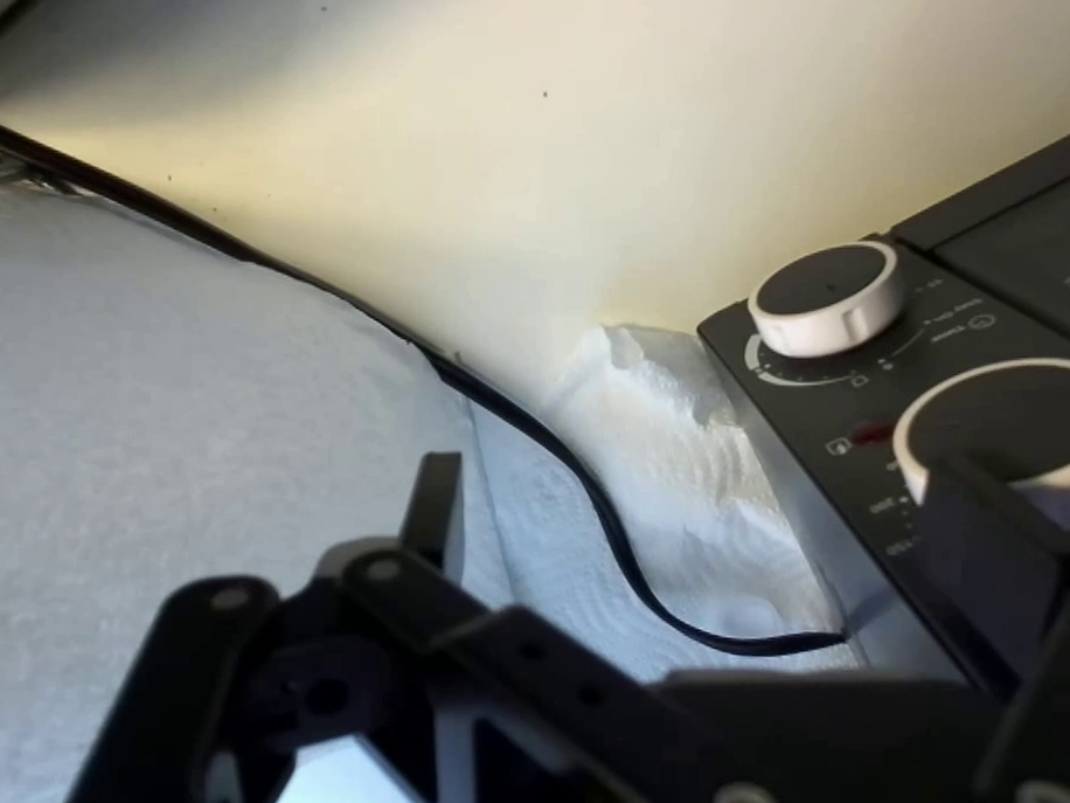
1. how wide would u say the top knob at [827, 302] is
Measure in cm. Roughly is fine. Format: JSON
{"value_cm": 4}
